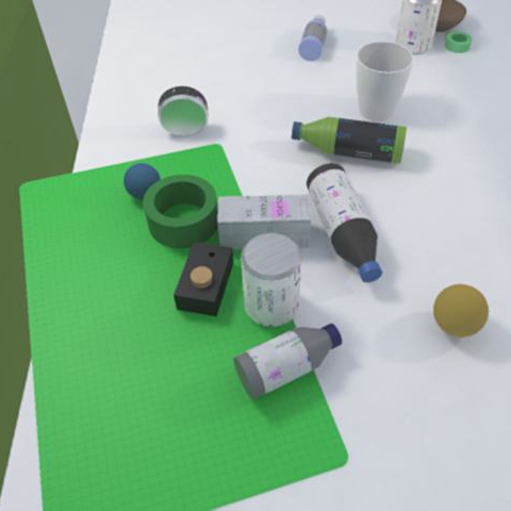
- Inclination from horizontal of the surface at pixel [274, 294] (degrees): 90°
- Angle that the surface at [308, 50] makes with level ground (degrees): 90°
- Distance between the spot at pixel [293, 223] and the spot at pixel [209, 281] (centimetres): 14.6 centimetres
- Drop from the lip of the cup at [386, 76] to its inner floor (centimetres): 10.7 centimetres
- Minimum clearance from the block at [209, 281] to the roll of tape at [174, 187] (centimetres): 2.0 centimetres
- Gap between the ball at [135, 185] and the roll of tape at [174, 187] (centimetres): 0.8 centimetres
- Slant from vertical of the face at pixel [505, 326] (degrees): 90°
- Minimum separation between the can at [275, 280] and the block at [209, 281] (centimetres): 3.2 centimetres
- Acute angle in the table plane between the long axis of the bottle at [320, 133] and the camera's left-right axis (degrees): 13°
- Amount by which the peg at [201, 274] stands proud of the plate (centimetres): 1.0 centimetres
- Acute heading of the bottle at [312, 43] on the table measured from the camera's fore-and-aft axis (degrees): 15°
